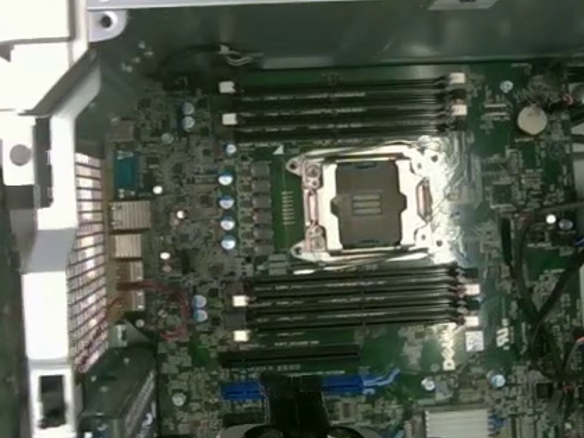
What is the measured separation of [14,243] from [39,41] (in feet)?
0.581

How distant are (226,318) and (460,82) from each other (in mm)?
214

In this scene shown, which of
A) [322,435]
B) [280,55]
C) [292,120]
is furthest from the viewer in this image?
[292,120]

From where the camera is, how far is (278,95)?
0.358 meters

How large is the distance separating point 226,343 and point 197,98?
162 mm

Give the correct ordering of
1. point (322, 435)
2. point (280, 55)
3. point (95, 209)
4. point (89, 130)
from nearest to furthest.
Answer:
point (322, 435) < point (89, 130) < point (95, 209) < point (280, 55)

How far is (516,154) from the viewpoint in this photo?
0.372 meters

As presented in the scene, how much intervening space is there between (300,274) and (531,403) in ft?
0.581

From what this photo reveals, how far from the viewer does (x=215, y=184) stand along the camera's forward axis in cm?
35.8

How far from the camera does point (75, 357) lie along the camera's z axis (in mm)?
218

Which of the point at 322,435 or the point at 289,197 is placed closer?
the point at 322,435

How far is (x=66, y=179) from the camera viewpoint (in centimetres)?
22.0

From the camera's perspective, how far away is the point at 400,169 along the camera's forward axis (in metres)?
0.364

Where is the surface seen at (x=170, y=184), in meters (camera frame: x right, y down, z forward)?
(-0.080, -0.023, 0.356)

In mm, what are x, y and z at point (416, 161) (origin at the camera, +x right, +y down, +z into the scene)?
(82, -38, 365)

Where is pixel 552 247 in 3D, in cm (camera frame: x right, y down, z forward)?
(17.4, 1.9, 37.5)

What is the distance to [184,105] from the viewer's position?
13.81 inches

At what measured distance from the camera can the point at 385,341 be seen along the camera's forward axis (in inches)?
14.53

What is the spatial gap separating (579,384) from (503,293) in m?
0.080

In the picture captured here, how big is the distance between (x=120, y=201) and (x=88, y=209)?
0.041 m

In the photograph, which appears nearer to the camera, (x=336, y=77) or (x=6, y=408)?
(x=6, y=408)

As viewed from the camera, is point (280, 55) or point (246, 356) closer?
point (280, 55)

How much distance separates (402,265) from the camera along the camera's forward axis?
367 mm
